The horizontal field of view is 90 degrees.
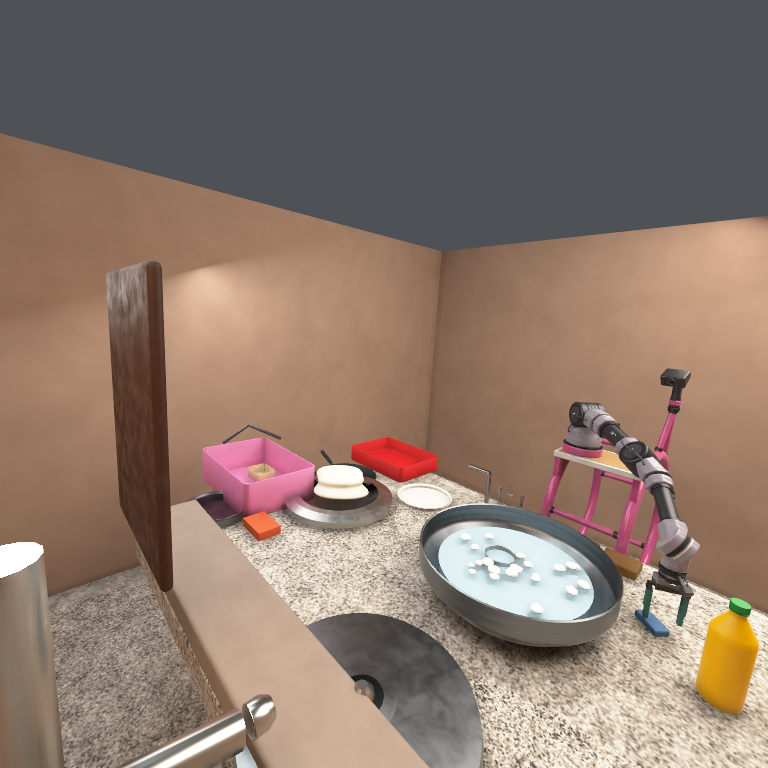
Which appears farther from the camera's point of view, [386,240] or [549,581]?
[386,240]

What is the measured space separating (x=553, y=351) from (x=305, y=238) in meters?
2.124

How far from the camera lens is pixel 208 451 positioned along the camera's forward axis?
2.018 m

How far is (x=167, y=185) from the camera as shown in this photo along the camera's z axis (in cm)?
213.0

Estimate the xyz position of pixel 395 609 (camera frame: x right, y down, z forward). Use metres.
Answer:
(0.036, 0.707, 1.190)

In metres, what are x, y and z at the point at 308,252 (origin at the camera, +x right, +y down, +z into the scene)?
(-0.556, -0.969, 2.796)

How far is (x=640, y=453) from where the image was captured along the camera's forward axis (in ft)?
4.627

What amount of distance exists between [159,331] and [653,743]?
4.545ft

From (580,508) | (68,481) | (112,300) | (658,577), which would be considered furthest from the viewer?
(580,508)

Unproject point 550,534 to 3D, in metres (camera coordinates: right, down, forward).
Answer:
(0.665, 0.601, 1.516)

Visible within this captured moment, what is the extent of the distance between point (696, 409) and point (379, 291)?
2437 millimetres

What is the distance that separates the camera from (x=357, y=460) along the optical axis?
237.4cm

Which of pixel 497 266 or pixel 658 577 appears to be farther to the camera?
pixel 497 266

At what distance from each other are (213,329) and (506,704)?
91.96 inches

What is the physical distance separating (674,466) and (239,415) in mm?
2973

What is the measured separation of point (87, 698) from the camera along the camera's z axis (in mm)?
1547

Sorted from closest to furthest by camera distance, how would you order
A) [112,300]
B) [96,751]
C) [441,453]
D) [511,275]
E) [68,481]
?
1. [112,300]
2. [96,751]
3. [68,481]
4. [511,275]
5. [441,453]

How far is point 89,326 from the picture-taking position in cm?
199.5

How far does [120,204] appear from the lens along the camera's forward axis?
200.1 centimetres

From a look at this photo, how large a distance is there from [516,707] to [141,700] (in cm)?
155.0

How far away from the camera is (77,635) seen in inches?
72.27

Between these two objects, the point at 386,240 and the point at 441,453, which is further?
the point at 441,453

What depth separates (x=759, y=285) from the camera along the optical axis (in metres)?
2.192
